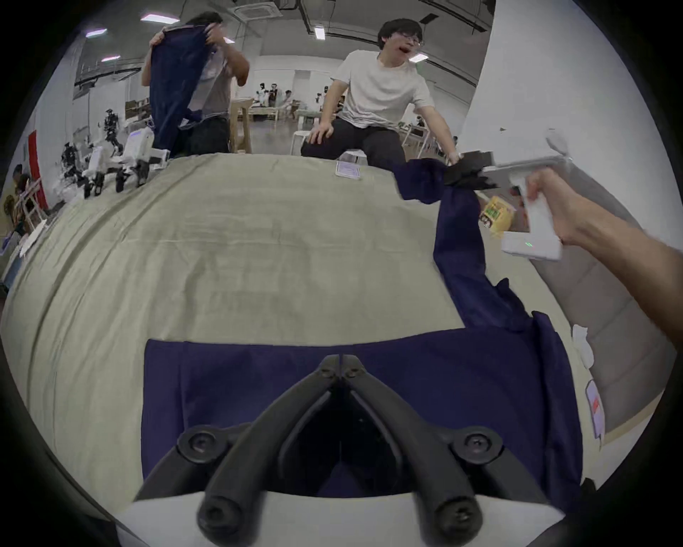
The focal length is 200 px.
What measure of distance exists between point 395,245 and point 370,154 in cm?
80.5

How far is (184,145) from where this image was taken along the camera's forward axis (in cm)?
60.0

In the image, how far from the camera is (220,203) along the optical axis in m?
0.340

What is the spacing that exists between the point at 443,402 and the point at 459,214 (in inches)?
10.99

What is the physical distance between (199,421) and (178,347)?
0.083 m

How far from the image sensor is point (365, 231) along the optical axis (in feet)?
1.168

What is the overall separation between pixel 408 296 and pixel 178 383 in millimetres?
287

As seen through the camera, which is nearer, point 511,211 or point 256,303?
point 256,303

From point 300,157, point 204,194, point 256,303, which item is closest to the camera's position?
point 256,303

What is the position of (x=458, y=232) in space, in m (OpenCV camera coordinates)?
(0.194, -0.070, 0.298)

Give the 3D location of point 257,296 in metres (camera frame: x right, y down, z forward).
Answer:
(-0.098, 0.026, 0.219)

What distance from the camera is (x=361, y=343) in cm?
20.2

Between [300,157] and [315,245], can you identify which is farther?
[300,157]

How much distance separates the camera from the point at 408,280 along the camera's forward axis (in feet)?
0.945

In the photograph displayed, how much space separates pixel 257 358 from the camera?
164 mm

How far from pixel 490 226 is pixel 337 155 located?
779 millimetres

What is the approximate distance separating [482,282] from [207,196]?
544 mm

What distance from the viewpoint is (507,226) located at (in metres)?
0.522

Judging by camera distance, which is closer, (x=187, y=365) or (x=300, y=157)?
(x=187, y=365)

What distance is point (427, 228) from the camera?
42.3 centimetres

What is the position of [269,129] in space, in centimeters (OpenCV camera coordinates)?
(-182.7, -364.7, 404.6)

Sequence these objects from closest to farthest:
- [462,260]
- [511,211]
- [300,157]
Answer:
[462,260] < [511,211] < [300,157]

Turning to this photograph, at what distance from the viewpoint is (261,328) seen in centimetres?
19.4
